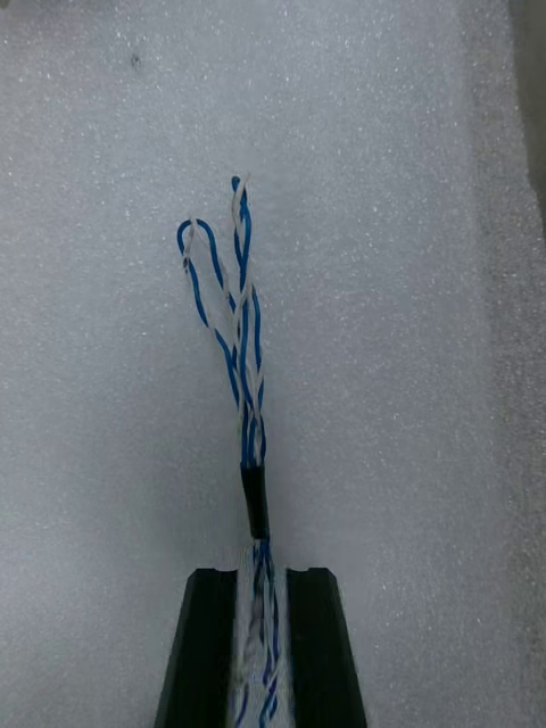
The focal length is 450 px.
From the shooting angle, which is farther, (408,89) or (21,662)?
(21,662)

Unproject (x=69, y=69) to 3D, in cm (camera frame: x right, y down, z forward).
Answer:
(-4.0, -6.0, 9.1)

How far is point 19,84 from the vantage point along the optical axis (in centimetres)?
9.2

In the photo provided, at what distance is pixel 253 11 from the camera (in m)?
0.09

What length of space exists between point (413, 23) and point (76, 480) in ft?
0.41

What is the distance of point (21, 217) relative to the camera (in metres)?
0.10

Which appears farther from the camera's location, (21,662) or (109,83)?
(21,662)

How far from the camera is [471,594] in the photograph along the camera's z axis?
0.381ft

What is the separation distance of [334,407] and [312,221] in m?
0.04

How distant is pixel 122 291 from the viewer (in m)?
0.10

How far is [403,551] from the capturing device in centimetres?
11.3

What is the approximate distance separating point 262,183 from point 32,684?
0.452 feet

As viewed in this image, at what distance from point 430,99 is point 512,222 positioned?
3.2cm

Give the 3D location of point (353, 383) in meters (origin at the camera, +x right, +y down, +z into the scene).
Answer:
(0.021, 0.005, 0.104)

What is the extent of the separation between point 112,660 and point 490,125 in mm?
156

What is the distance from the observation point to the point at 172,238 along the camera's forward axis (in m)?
0.10

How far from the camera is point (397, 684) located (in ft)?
0.39

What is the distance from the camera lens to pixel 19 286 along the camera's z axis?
9.9 centimetres

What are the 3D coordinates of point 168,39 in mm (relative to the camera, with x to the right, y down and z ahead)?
(-19, -66, 90)

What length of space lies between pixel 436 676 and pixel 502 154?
13.2cm
